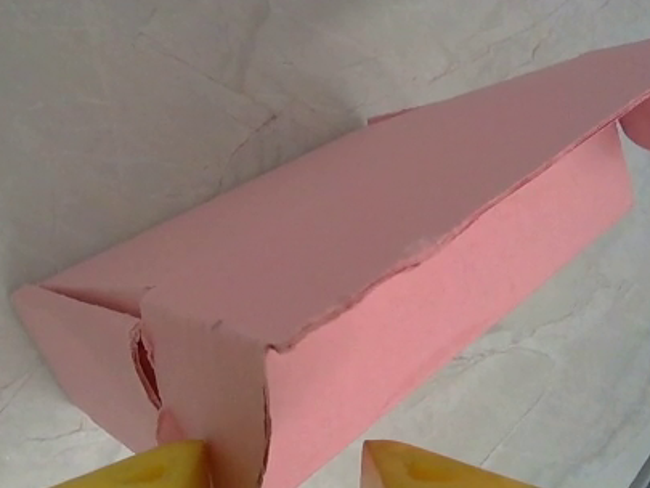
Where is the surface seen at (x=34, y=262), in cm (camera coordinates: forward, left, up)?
(18.7, 8.9, -0.6)

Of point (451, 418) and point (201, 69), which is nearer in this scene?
point (201, 69)

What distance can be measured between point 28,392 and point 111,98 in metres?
0.097

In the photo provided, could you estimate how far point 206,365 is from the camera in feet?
0.289

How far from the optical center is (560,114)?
0.137 metres

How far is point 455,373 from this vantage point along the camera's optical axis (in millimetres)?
294

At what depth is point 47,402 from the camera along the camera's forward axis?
0.187 meters

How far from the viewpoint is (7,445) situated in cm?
18.0

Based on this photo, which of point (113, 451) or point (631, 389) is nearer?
point (113, 451)

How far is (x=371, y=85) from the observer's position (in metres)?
0.272

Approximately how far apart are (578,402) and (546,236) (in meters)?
0.227

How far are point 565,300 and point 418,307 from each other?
243 mm

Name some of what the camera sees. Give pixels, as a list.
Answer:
- box [385,219]

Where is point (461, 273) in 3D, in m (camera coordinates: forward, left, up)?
(0.140, -0.029, -0.006)

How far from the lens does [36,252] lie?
187 millimetres

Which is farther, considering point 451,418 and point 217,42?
point 451,418

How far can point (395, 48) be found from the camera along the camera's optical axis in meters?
0.282
